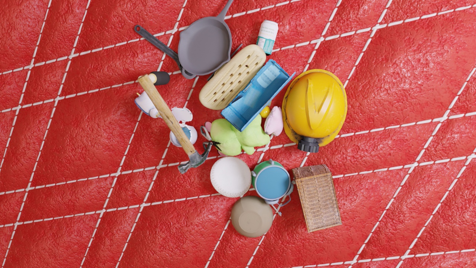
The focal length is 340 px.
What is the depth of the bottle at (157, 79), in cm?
108.1
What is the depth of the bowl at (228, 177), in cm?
115.8
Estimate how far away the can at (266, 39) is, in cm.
106.7
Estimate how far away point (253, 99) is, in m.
0.956
